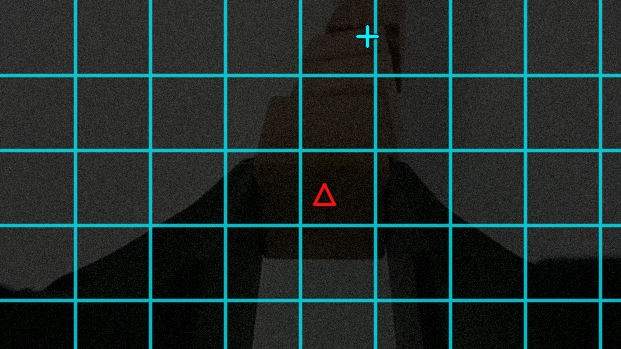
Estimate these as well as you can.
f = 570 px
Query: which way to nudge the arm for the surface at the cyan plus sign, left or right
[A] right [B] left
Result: A
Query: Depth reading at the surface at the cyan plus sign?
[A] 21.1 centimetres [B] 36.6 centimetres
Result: A
